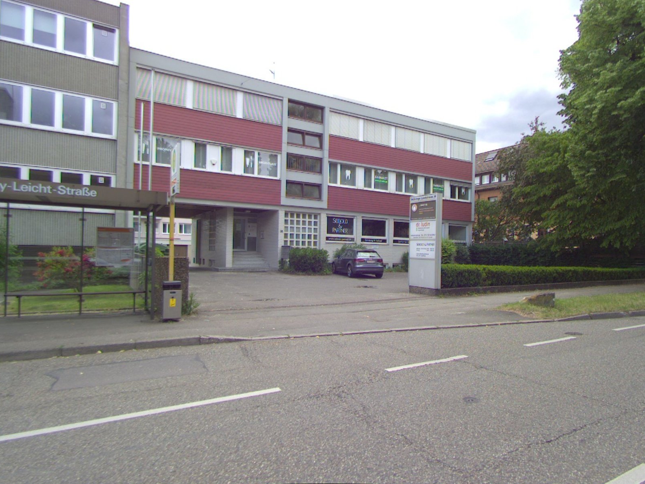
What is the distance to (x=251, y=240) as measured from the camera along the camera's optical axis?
91.9ft

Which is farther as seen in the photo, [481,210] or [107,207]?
[481,210]

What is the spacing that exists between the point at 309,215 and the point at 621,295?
16.4m

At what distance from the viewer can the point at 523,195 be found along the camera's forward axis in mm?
23899

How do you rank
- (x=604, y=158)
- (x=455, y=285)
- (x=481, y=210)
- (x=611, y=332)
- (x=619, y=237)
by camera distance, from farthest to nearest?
(x=481, y=210)
(x=619, y=237)
(x=604, y=158)
(x=455, y=285)
(x=611, y=332)

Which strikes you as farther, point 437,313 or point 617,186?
point 617,186

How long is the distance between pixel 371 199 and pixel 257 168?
7.86 meters

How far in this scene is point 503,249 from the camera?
2806 cm

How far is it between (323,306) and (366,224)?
2391 centimetres

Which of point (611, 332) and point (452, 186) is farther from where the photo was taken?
point (452, 186)

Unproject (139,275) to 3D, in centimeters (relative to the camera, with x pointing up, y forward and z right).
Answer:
(-92, 1136, -520)

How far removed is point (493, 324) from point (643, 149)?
53.5 ft

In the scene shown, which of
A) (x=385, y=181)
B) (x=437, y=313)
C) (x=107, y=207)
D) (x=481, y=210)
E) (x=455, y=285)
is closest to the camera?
(x=107, y=207)

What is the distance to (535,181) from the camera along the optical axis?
23745 millimetres

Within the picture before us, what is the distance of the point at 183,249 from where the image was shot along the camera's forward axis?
50838 millimetres

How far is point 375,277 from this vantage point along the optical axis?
1937cm

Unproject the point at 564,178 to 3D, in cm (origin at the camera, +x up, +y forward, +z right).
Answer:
(335, 2145, 1322)

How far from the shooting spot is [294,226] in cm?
2393

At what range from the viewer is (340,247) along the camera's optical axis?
2467 cm

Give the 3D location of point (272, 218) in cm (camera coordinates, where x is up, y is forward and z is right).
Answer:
(133, 2362, -298)

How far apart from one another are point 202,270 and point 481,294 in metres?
15.4

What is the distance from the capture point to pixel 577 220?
21.2m

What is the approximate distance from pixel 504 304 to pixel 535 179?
16.3 m
